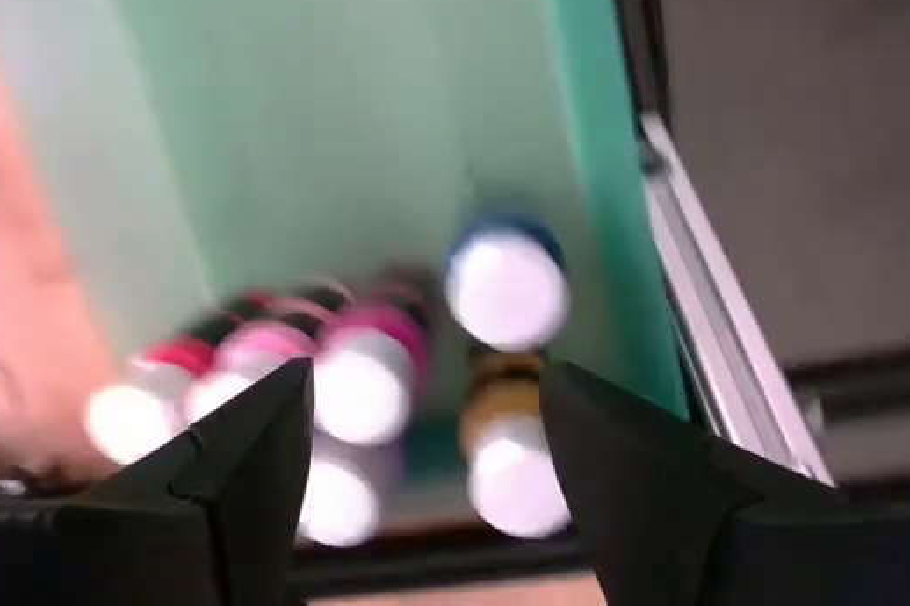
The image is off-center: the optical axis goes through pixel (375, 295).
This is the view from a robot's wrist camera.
### position of the bottle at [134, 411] wrt camera, x right, y down, z forward, units mm?
[-73, 35, 171]

